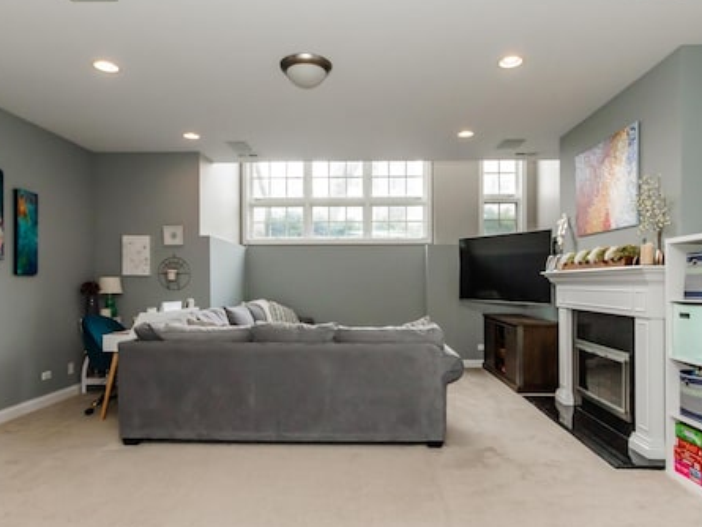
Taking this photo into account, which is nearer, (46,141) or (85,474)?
(85,474)

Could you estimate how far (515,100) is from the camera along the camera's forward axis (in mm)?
4191

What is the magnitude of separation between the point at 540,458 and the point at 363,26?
2921 millimetres

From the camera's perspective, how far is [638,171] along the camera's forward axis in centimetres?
382

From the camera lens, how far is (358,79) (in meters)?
3.73

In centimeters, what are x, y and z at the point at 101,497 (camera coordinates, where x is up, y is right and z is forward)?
(-127, -135, 262)

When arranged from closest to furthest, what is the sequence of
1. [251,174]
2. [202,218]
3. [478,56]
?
[478,56]
[202,218]
[251,174]

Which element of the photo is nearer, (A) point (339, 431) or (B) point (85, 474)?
(B) point (85, 474)

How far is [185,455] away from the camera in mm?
3303

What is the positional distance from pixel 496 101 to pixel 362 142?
155cm

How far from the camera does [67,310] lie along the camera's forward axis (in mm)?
5109

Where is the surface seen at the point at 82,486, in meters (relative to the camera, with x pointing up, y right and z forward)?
(-1.28, -1.54, 2.76)

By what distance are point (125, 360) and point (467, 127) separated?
3622 millimetres

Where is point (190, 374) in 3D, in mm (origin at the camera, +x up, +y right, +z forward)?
(-799, -1151, 3516)

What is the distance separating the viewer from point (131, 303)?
5.65 meters

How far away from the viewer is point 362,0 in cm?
271

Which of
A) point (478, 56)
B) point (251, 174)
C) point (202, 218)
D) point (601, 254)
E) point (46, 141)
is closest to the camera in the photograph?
point (478, 56)

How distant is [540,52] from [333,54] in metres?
1.33

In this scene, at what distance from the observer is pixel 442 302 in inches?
289

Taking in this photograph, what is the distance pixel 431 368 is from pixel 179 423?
72.5 inches

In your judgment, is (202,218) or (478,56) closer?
(478,56)

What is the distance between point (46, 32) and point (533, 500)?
151 inches

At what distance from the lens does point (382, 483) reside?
2.86 meters
